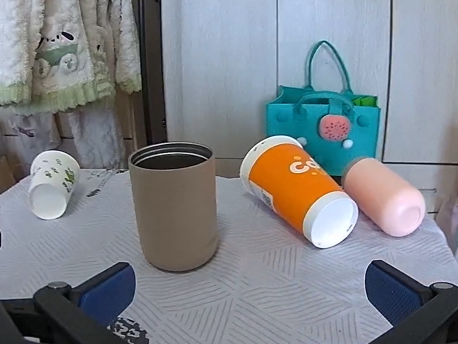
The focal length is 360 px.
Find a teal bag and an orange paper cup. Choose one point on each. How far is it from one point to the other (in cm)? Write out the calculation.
Teal bag: at (336, 127), depth ≈ 85.8 cm
Orange paper cup: at (278, 171), depth ≈ 38.2 cm
Gap in the image plane ≈ 22.6 cm
Depth gap = 85.8 - 38.2 = 47.6 cm
Total distance = √(gap in the image plane² + depth gap²) = √(22.6² + 47.6²) = 52.7 cm
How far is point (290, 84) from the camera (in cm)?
103.8
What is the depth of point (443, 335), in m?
0.069
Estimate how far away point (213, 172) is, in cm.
29.6
